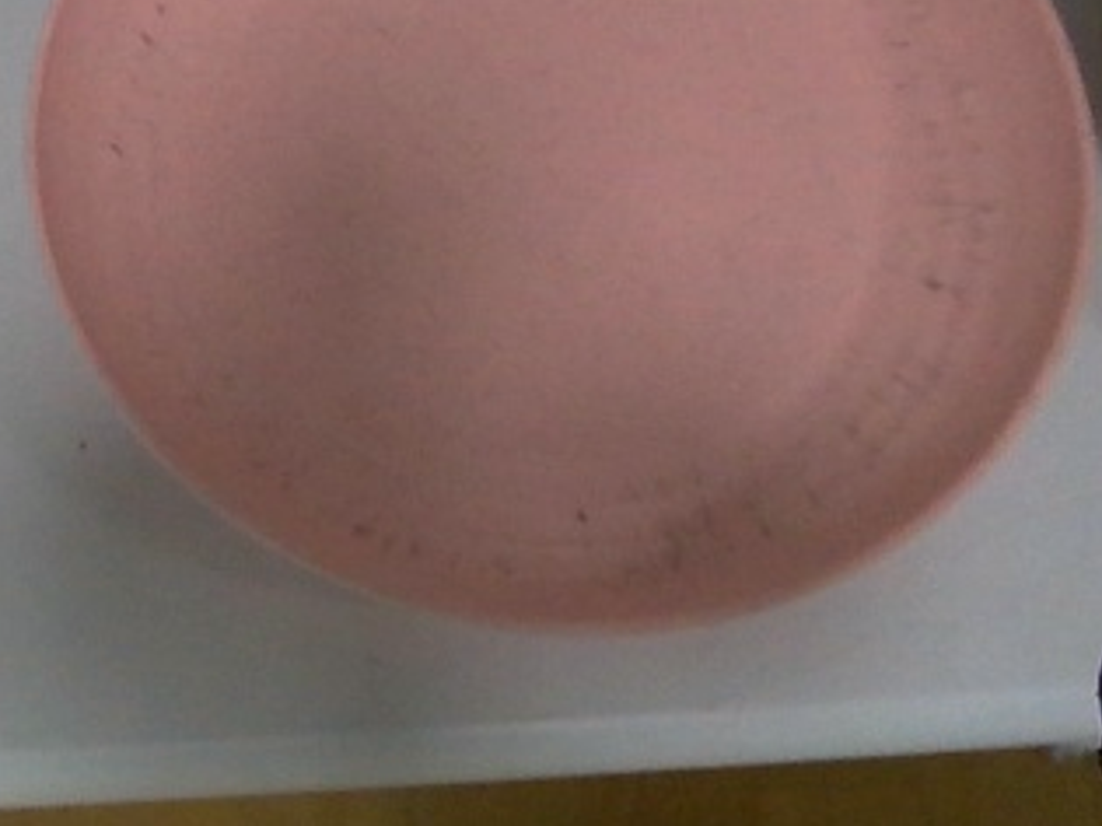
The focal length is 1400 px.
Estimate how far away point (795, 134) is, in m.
0.325
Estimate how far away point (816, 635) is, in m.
0.288
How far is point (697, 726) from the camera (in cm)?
28.1
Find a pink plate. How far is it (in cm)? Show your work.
Pixel: (568, 159)
Endpoints: (33, 166), (1086, 166)
Apparent span = 1086 - 33 = 1053 px
Real span ≈ 22.3 cm
Depth = focal length × real span / apparent span = 1400 × 22.3 / 1053 = 29.6 cm
